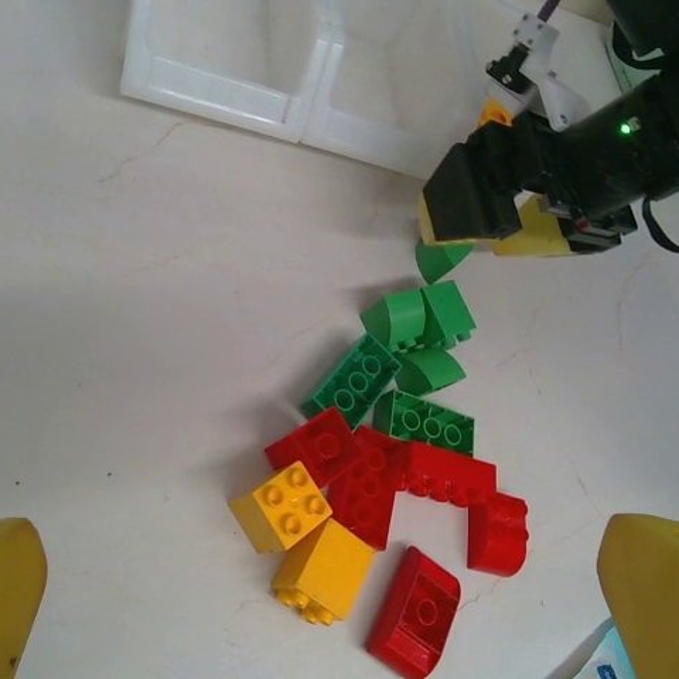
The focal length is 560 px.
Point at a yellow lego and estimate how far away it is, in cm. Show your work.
Pixel: (276, 515)
Edge pixels: (266, 484), (299, 540)
Span in the image = sqrt((299 - 266)**2 + (540 - 484)**2) = 65 px
True span ~ 3.0 cm
Distance from the camera = focal length * true span / span in the image = 560 * 3.0 / 65 = 25.8 cm
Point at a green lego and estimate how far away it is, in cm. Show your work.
Pixel: (364, 374)
Edge pixels: (332, 369), (372, 405)
Span in the image = sqrt((372 - 332)**2 + (405 - 369)**2) = 54 px
True span ~ 3.2 cm
Distance from the camera = focal length * true span / span in the image = 560 * 3.2 / 54 = 33.2 cm
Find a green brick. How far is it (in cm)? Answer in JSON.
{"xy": [430, 371], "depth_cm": 35.2}
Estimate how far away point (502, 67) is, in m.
0.347
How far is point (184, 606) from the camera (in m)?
0.266
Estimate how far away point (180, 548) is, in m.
0.275
